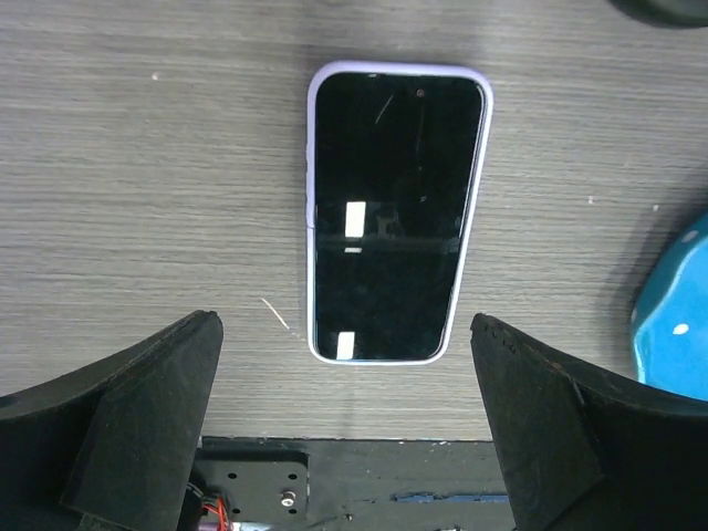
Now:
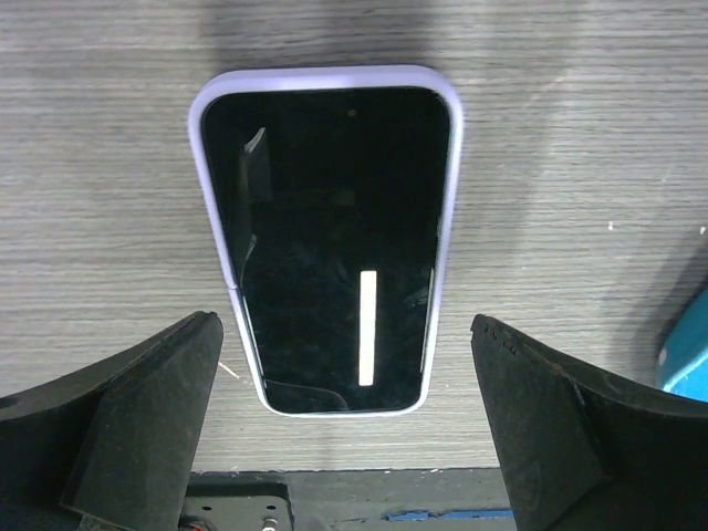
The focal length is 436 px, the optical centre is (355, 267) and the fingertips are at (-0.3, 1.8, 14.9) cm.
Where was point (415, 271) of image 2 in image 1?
[450, 222]
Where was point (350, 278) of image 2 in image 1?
[401, 225]
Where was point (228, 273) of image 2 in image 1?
[312, 214]
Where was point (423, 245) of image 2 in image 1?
[458, 200]
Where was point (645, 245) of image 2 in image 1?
[615, 218]
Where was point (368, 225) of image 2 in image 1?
[421, 180]
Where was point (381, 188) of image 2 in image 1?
[432, 151]
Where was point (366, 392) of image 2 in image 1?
[399, 338]
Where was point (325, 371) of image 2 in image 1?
[369, 314]
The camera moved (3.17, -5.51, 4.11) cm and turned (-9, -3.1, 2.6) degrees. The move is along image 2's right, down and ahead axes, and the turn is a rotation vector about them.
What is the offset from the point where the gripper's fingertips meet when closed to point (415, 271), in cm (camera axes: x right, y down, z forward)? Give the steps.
In image 1: (450, 222)
Lens distortion: small
Corrected for the turn = (450, 222) rotated by (9, 3.1, -2.6) degrees = (475, 145)
Disparity in y = 145 - 271 = -126 px
Pixels from centre = 145 - 267 = -122 px
Depth = (focal length × move down - pixels from centre × move ahead) / disparity = (436 × (-5.51) - (-122) × 4.11) / (-126) = (-2402.36 - (-501.42)) / (-126) = -1900.94 / (-126) = 15.1 cm
Right of the camera = (x - centre x) × depth / focal length = (415 - 355) × 15.1 / 436 = 2.1 cm
Down from the camera = (y - centre y) × depth / focal length = (271 - 267) × 15.1 / 436 = 0.1 cm
From the fingertips = (right, down, depth) - fingertips = (2.1, 0.1, 15.1) - (-0.3, 1.8, 14.9) = (2.4, -1.7, 0.2) cm
Would closing now pinch that exact spot? maybe
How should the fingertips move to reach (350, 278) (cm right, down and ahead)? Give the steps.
In image 1: (401, 225)
Lens distortion: small
Corrected for the turn = (401, 225) rotated by (9, 3.1, -2.6) degrees = (423, 151)
Disparity in y = 151 - 278 = -127 px
Pixels from centre = 151 - 267 = -116 px
Depth = (focal length × move down - pixels from centre × move ahead) / disparity = (436 × (-5.51) - (-116) × 4.11) / (-127) = (-2402.36 - (-476.76)) / (-127) = -1925.6 / (-127) = 15.2 cm
Right of the camera = (x - centre x) × depth / focal length = (350 - 355) × 15.2 / 436 = -0.2 cm
Down from the camera = (y - centre y) × depth / focal length = (278 - 267) × 15.2 / 436 = 0.4 cm
From the fingertips = (right, down, depth) - fingertips = (-0.2, 0.4, 15.2) - (-0.3, 1.8, 14.9) = (0.1, -1.4, 0.3) cm
Would closing now pinch that exact spot? maybe
